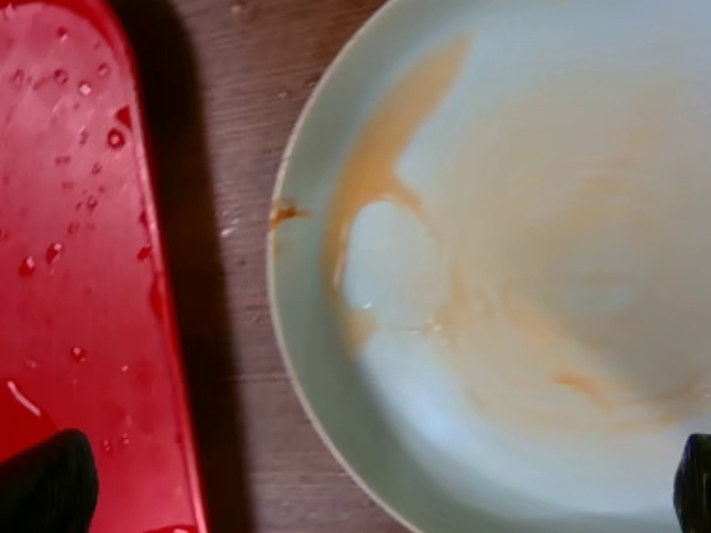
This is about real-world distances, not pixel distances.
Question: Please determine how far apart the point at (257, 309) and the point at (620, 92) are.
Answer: About 13.5cm.

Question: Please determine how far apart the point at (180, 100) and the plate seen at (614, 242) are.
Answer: About 14.7cm.

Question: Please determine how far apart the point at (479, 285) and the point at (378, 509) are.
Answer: About 9.0cm.

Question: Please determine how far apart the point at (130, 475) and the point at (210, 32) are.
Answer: About 16.8cm.

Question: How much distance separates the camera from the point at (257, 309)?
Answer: The point at (257, 309) sits about 21.5cm away.

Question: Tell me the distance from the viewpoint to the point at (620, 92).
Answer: Around 16.3cm.

